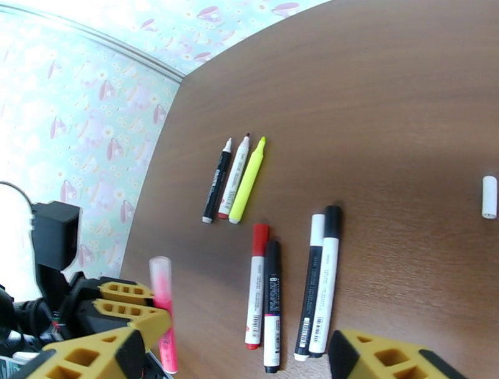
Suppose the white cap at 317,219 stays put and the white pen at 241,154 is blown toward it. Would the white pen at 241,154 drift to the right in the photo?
yes

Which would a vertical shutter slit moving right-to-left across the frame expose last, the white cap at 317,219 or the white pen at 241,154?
the white pen

